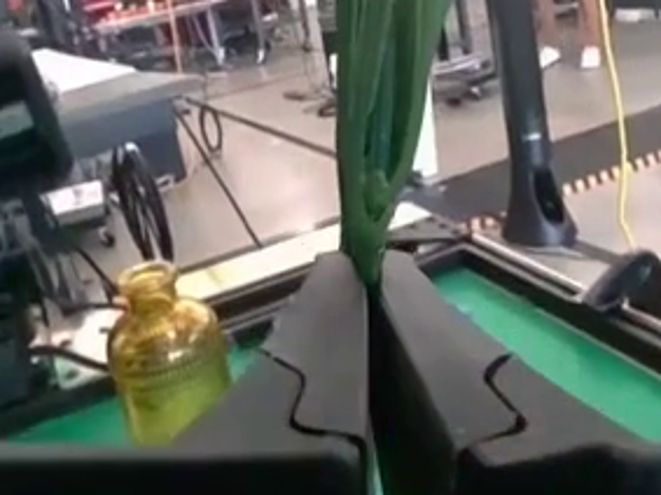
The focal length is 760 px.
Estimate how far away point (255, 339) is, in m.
0.60
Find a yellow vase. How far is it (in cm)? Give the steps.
Pixel: (159, 351)
Edge pixels: (111, 365), (223, 332)
Apparent size = sqrt((223 - 111)^2 + (365 - 332)^2) = 117 px
Physical size: about 6.5 cm
Depth = focal length * physical size / apparent size = 760 * 6.5 / 117 = 42.2 cm
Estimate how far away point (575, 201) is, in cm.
303.9
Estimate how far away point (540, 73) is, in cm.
266.3
